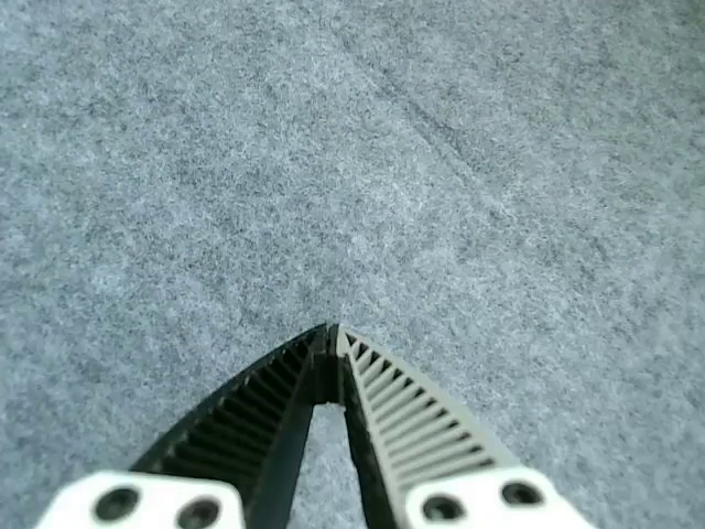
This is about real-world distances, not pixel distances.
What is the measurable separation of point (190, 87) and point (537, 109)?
0.403 ft

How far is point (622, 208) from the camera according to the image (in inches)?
7.11

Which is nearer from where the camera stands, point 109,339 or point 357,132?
point 109,339

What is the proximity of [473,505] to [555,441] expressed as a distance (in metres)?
0.095

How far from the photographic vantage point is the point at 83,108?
0.494 feet

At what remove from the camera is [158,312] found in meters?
0.139

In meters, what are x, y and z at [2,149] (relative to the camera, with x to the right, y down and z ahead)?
(-0.100, -0.033, 0.143)

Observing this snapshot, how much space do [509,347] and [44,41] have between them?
173mm

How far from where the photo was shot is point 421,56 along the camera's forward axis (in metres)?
0.181

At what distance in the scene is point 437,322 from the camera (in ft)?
0.507

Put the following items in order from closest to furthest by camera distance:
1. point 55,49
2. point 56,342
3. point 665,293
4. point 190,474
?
point 190,474 → point 56,342 → point 55,49 → point 665,293

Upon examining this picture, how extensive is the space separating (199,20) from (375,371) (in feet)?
0.433

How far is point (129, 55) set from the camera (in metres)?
0.158

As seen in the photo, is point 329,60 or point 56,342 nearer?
point 56,342

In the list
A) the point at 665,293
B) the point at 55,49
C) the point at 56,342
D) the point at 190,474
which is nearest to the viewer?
the point at 190,474

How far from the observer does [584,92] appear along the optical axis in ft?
0.629

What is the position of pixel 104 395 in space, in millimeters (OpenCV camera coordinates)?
(-65, 34, 131)

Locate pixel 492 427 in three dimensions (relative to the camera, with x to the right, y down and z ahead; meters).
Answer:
(0.042, 0.049, 0.150)

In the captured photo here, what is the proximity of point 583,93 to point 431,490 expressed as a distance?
172mm

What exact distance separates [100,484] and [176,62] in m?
0.132

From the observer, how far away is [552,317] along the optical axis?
0.163 metres

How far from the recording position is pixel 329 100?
0.553 ft

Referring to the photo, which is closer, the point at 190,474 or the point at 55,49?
the point at 190,474
